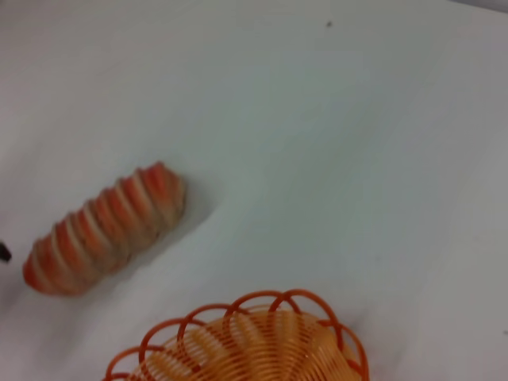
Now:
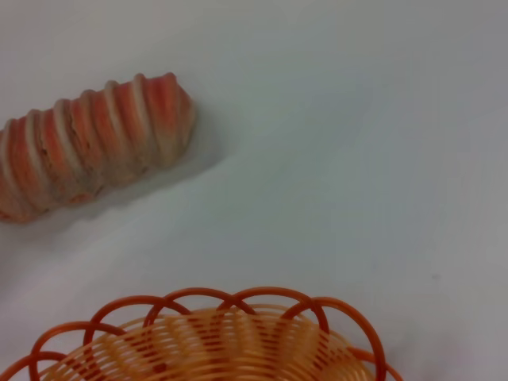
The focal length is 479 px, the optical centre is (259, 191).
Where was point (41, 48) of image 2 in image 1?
[63, 163]
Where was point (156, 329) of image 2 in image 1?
[186, 342]
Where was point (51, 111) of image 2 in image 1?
[82, 210]
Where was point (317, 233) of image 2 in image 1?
[286, 248]
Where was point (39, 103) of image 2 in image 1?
[71, 205]
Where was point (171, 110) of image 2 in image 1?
[164, 187]
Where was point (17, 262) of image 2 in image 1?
[82, 324]
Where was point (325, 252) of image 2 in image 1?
[294, 260]
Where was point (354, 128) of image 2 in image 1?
[298, 165]
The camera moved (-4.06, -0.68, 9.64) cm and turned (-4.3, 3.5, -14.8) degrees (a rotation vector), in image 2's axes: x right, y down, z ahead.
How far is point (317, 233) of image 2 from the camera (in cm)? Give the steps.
In image 1: (286, 248)
Lens distortion: small
Without the rotation = (286, 248) rotated by (4.3, -3.5, 14.8) degrees = (246, 213)
Disparity in x = 246 - 317 = -71 px
Pixels from centre = 246 - 259 = -13 px
Depth = (focal length * move right - pixels from centre * move ahead) / disparity = (479 * (-4.06) - (-13) * 9.64) / (-71) = (-1944.74 - (-125.32)) / (-71) = -1819.42 / (-71) = 25.6 cm
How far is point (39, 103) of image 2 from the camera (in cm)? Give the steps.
In image 1: (71, 205)
Lens distortion: small
Without the rotation = (71, 205) rotated by (4.3, -3.5, 14.8) degrees = (43, 115)
Disparity in y = 115 - 103 = 12 px
Pixels from centre = 115 - 191 = -76 px
Depth = (focal length * move down - pixels from centre * move ahead) / disparity = (479 * (-0.68) - (-76) * 9.64) / 12 = (-325.72 - (-732.64)) / 12 = 406.92 / 12 = 33.9 cm
